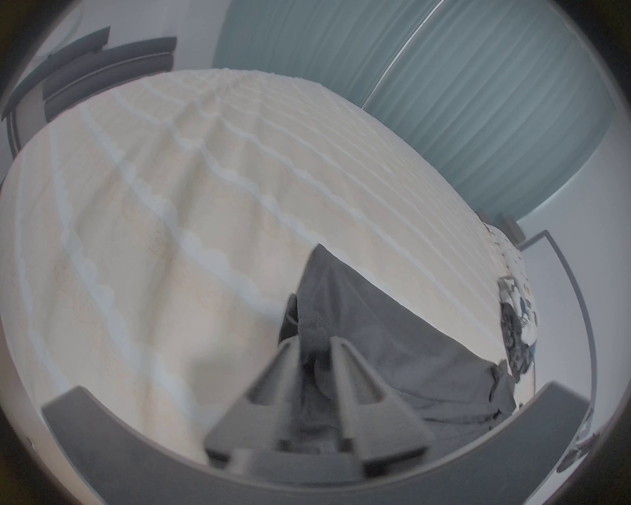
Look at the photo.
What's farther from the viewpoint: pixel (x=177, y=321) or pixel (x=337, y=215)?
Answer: Pixel (x=337, y=215) is the farther one.
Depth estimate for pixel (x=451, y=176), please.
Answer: The depth is 111.1 centimeters.
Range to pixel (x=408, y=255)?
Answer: 22.3 centimeters.
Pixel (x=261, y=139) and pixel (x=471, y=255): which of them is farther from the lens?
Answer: Pixel (x=471, y=255).
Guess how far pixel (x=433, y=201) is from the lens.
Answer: About 42.0 centimeters from the camera.
